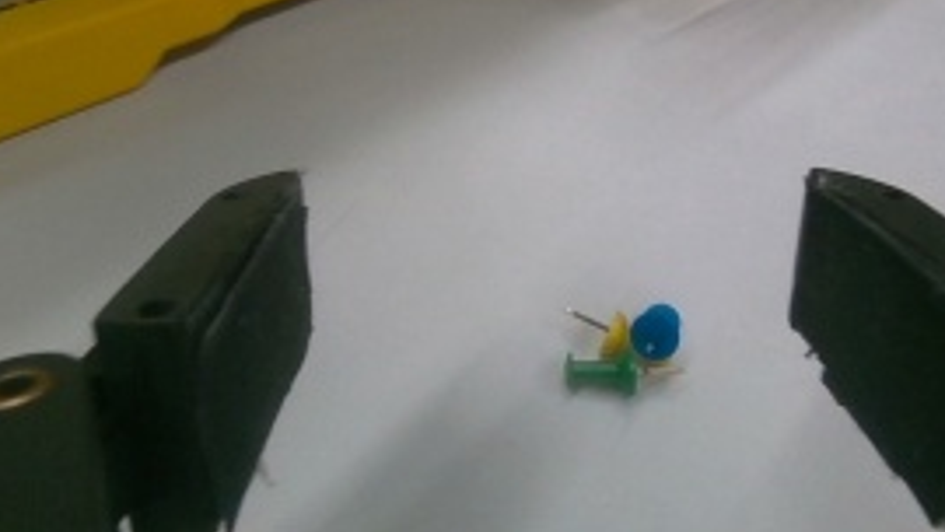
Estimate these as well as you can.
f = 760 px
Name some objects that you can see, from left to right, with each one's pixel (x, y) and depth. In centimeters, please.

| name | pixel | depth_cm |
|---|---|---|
| yellow push pin | [614, 344] | 14.8 |
| green push pin | [624, 376] | 14.6 |
| blue push pin | [656, 330] | 14.5 |

